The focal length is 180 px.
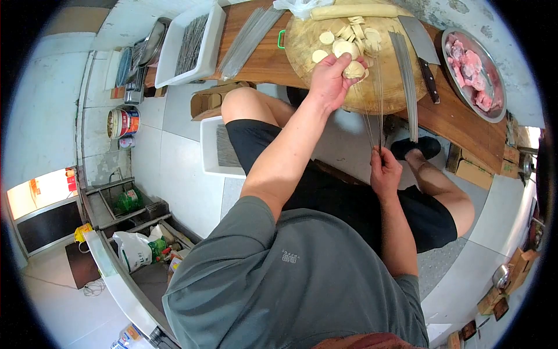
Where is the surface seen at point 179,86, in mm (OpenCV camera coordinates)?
(-743, -690, 1063)

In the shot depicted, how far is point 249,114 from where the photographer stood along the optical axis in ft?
1.308

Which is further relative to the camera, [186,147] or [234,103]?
[186,147]

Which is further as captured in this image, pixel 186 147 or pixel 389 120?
pixel 186 147

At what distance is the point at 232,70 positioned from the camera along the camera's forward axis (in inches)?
21.95

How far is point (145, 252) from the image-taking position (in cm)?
88.9

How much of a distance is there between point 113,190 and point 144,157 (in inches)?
26.87

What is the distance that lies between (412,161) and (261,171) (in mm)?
593

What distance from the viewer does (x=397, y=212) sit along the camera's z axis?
33.7 cm

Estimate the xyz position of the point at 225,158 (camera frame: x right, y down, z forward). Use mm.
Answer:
(-330, -122, 1071)

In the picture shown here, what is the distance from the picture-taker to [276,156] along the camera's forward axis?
31.7 centimetres

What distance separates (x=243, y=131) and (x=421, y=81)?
499mm

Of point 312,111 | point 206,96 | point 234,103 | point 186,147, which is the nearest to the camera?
point 312,111

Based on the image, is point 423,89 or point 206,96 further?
point 206,96

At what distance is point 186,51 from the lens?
1.876 feet

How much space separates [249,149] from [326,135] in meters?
0.469

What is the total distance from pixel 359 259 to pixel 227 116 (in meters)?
0.425

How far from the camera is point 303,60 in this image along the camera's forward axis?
0.417 metres

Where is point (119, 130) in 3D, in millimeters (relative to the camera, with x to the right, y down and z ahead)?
(-1483, -447, 1116)

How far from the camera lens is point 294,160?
319mm

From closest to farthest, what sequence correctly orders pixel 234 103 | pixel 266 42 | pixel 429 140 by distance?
1. pixel 234 103
2. pixel 266 42
3. pixel 429 140

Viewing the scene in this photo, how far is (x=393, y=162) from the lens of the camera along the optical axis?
31.5 centimetres

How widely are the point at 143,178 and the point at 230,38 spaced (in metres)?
1.729
